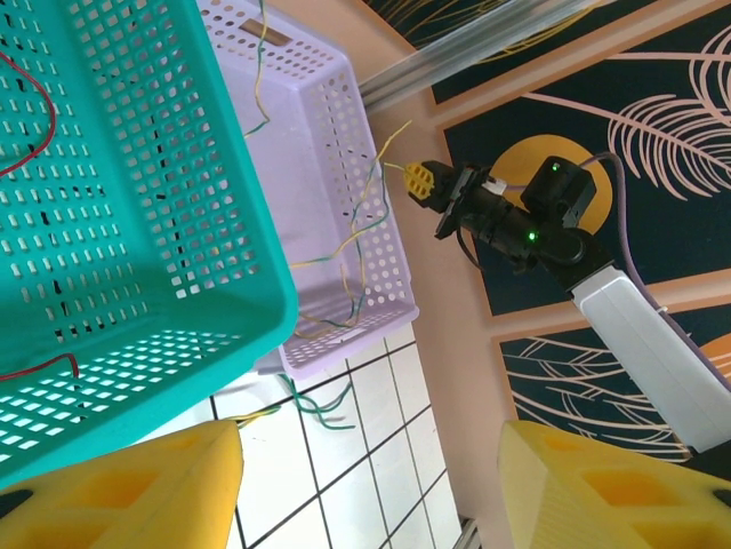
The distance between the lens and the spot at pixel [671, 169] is 57.6 cm.
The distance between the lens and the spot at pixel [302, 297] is 49.7 cm.
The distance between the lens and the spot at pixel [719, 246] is 55.4 cm.
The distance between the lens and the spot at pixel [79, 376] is 26.0 cm.
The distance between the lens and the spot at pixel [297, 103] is 57.6 cm.
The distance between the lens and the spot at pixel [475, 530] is 72.9 cm.
